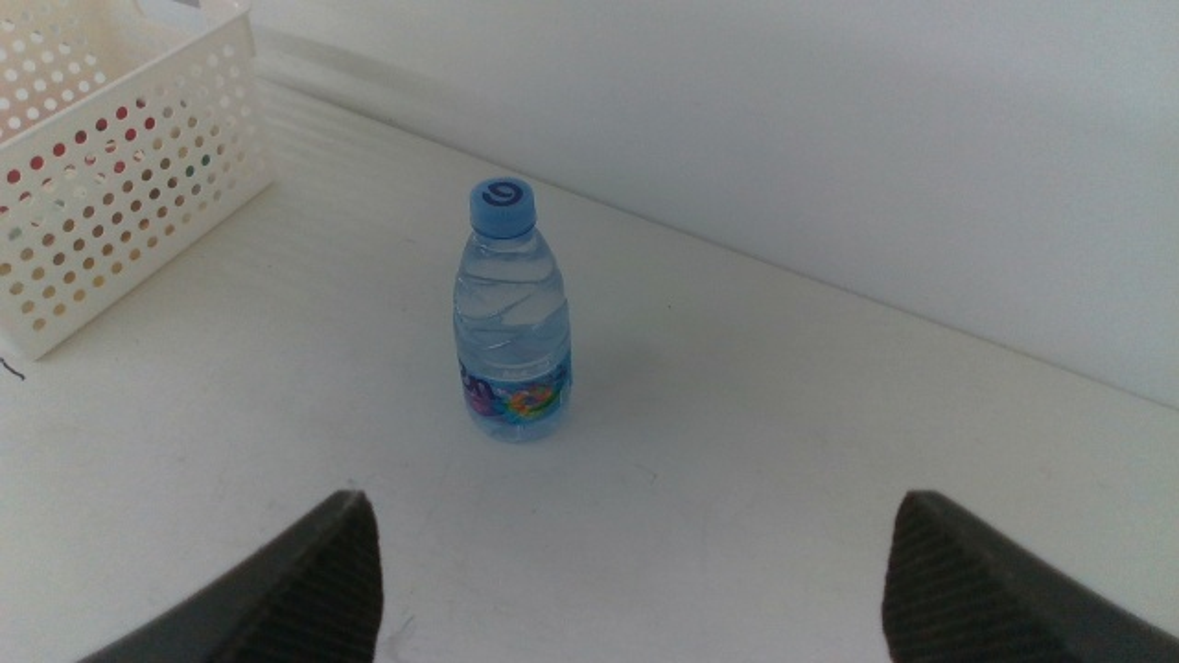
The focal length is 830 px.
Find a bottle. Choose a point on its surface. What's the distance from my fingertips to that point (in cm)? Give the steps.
Where the fingertips would meet: pixel (628, 560), depth ≈ 11.9 cm
Bottle: pixel (509, 286), depth ≈ 42.3 cm
Forward = object depth - fingertip depth = 42.3 - 11.9 = 30.4 cm
Right of the fingertips ≈ -4.2 cm
Down from the fingertips ≈ -5.7 cm
Straight-line distance = √(forward² + right² + down²) = √(30.4² + (-4.2)² + (-5.7)²) = 31.2 cm
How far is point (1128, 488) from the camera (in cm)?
49.4
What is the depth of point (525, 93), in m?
0.647
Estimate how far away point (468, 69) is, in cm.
66.2
